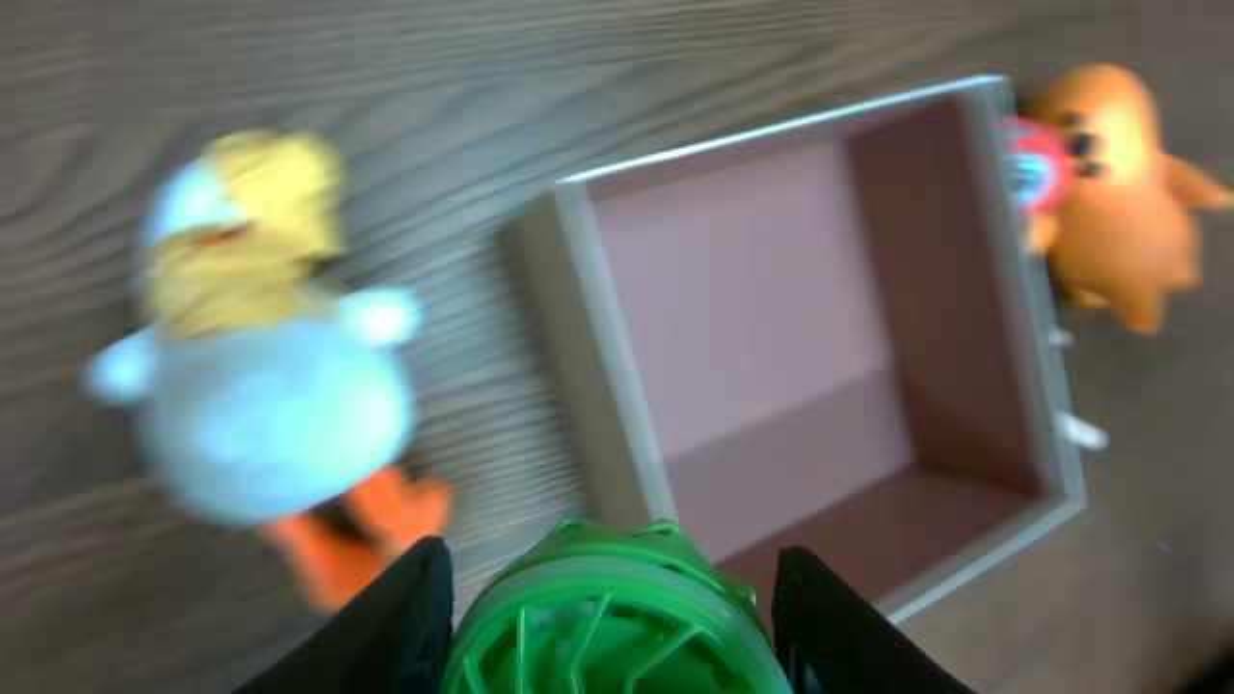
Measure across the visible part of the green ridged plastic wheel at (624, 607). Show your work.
Actual size ≈ 3.7 cm
Edge pixels: (473, 607), (752, 607)
Size in pixels = 752 - 473 = 279 px
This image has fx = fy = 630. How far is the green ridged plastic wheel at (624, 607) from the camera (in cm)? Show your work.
Distance = focal length × actual size / size in pixels = 630 × 3.7 / 279 = 8.4 cm
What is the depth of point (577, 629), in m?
0.078
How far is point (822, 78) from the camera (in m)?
0.326
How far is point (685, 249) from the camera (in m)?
0.299
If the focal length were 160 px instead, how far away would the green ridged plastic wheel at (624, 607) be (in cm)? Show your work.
Distance = focal length × actual size / size in pixels = 160 × 3.7 / 279 = 2.1 cm
